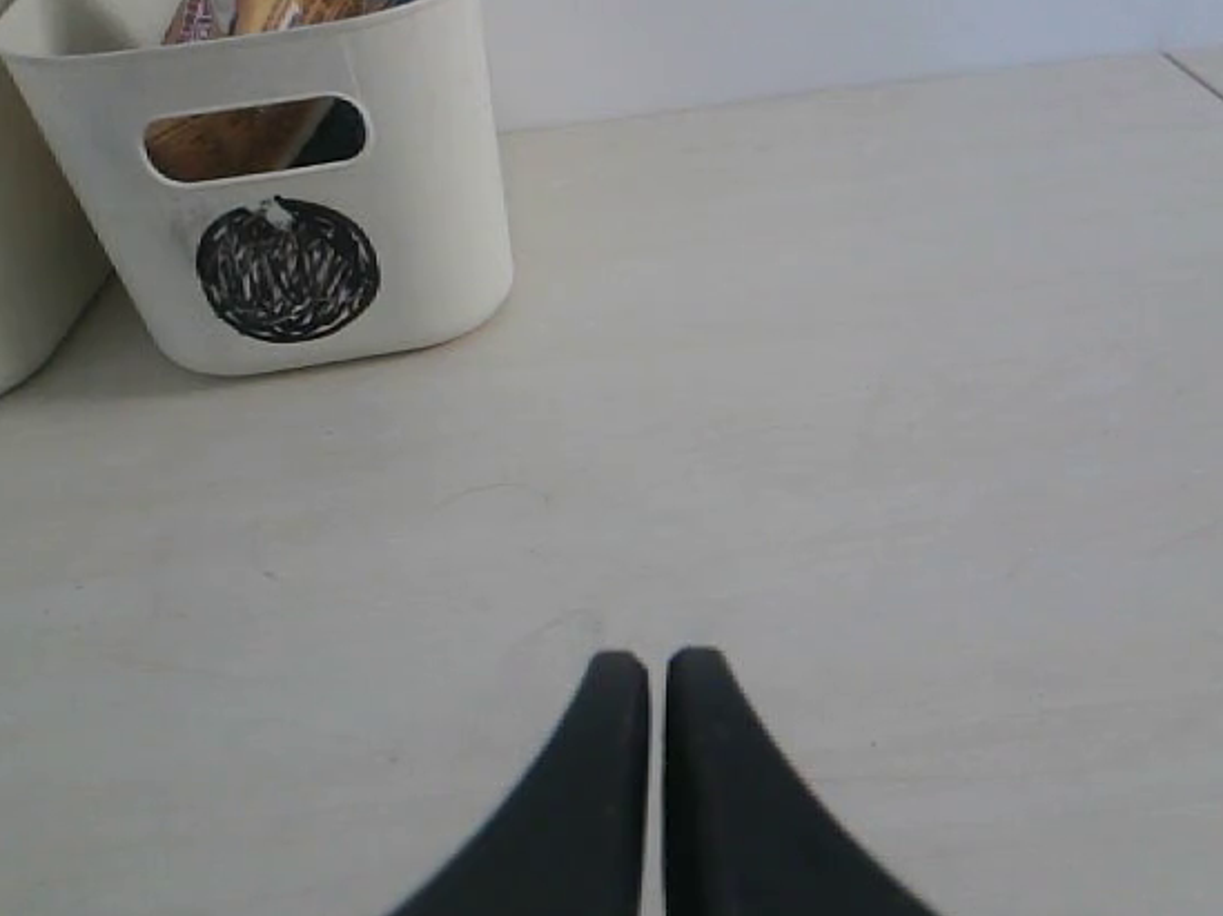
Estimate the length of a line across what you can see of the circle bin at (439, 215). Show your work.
True span: about 15.8 cm
Edge pixels: (63, 173), (492, 121)
Apparent span = sqrt((492 - 63)^2 + (173 - 121)^2) = 432 px
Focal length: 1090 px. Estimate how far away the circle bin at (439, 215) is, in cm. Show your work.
Distance from the camera = focal length * true span / apparent span = 1090 * 15.8 / 432 = 39.9 cm
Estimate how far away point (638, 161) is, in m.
0.61
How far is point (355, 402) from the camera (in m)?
0.45
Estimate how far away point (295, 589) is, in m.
0.37
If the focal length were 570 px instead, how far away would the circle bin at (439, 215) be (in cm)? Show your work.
Distance from the camera = focal length * true span / apparent span = 570 * 15.8 / 432 = 20.8 cm
